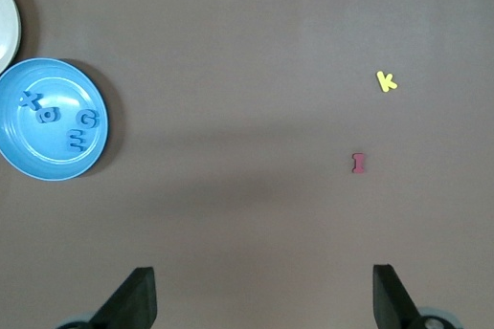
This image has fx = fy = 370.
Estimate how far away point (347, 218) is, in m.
0.60
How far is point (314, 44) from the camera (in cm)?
57.0
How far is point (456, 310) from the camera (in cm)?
61.6
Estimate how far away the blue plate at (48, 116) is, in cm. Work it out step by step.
True span ≈ 19.7 cm
Edges: (48, 58), (48, 180)
Span in the image = 180 - 58 = 122 px
Distance = focal length * true span / span in the image = 370 * 19.7 / 122 = 59.7 cm
